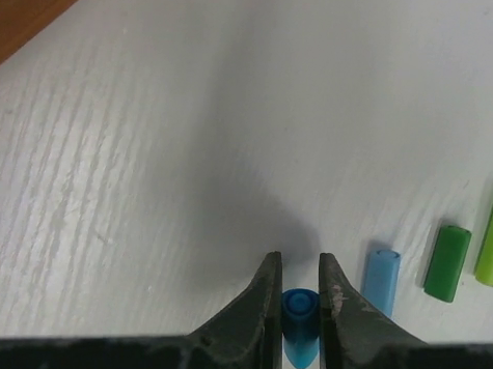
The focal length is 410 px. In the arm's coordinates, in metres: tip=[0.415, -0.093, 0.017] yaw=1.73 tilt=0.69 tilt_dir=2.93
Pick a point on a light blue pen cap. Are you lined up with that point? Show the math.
Light blue pen cap: pixel (379, 287)
Where the gripper would land if it went straight down: (299, 258)
Gap right in the picture ~ 0.030 m
Gap up in the picture ~ -0.013 m
Picture right, in the arm's axes = (cos(yaw), sin(yaw)) = (cos(1.73), sin(1.73)) = (-0.159, 0.987)
Picture up, in the arm's axes = (-sin(yaw), cos(yaw)) = (-0.987, -0.159)
Move = gap right * picture right + gap up * picture up = 0.030 * (-0.159, 0.987) + (-0.013) * (-0.987, -0.159) = (0.008, 0.032) m
Goal = tip + move = (0.415, -0.093) + (0.008, 0.032) = (0.423, -0.061) m
Distance to move = sqrt(0.008**2 + 0.032**2) = 0.033 m
Lined up (within 0.02 m)? 0.033 >= 0.02, so no
